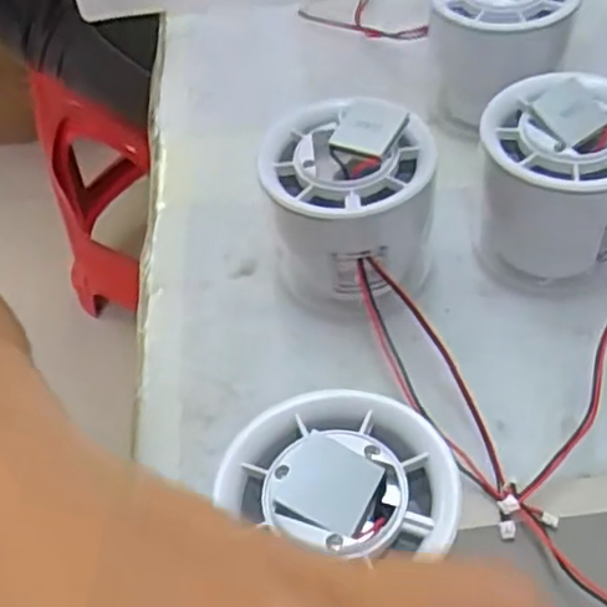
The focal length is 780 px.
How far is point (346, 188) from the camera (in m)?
0.241
